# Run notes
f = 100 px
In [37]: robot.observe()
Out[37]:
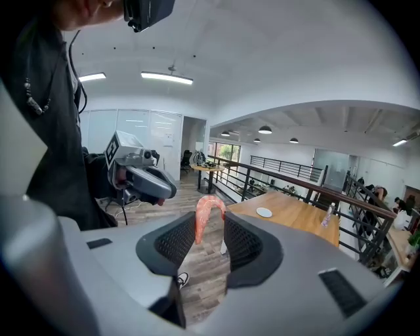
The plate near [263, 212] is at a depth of 2.6 feet.
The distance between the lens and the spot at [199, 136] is 13.1 feet.
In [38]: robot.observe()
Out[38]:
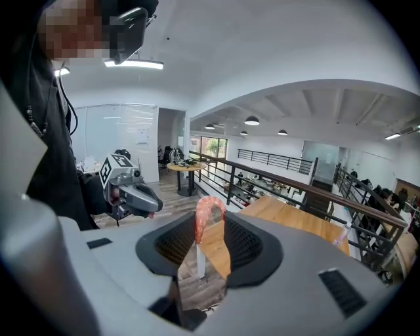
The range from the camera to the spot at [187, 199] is 6.9 feet.
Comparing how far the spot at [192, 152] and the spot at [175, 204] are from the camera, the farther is the spot at [192, 152].
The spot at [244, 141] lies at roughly 25.1 feet from the camera.
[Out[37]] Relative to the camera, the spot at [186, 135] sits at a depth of 18.9 feet.
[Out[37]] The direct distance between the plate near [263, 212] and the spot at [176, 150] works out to 9.8 feet.
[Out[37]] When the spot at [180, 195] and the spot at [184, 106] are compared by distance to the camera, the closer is the spot at [180, 195].
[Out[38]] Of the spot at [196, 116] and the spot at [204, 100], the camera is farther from the spot at [196, 116].
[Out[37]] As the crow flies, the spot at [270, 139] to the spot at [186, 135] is 18.7 feet.
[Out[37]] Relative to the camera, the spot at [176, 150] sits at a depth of 10.3 feet.
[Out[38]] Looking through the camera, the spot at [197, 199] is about 7.0 feet away.
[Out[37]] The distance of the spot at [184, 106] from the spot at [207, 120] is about 3.1 feet.
